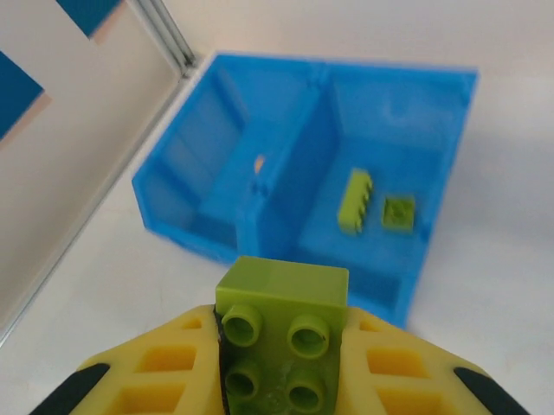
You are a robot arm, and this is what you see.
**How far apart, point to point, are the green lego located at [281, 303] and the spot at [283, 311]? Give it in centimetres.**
0.2 centimetres

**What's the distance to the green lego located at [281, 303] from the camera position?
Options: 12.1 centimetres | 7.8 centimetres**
7.8 centimetres

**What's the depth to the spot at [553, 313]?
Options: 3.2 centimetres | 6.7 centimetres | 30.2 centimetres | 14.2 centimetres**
30.2 centimetres

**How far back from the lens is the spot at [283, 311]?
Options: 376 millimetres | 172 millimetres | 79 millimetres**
79 millimetres

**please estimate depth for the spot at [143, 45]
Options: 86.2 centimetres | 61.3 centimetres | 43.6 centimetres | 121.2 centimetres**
61.3 centimetres

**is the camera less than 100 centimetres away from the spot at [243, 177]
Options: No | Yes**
Yes

